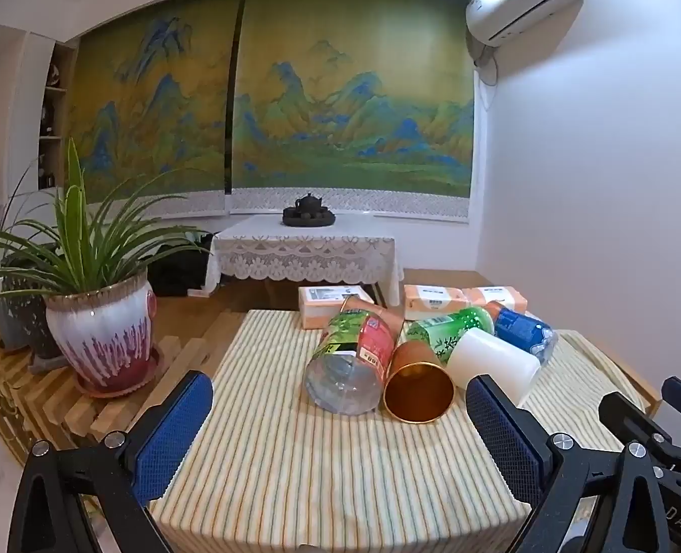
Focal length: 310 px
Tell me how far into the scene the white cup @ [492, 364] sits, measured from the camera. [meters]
Maybe 0.290 m.
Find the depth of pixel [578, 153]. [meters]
Estimated at 0.889 m.
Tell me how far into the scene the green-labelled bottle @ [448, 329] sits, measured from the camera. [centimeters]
Somewhere near 38.3 cm.
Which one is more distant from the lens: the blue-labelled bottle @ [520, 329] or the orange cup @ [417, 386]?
The blue-labelled bottle is further away.
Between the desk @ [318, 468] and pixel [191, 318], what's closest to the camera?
The desk @ [318, 468], by the look of it.
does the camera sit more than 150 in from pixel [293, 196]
No
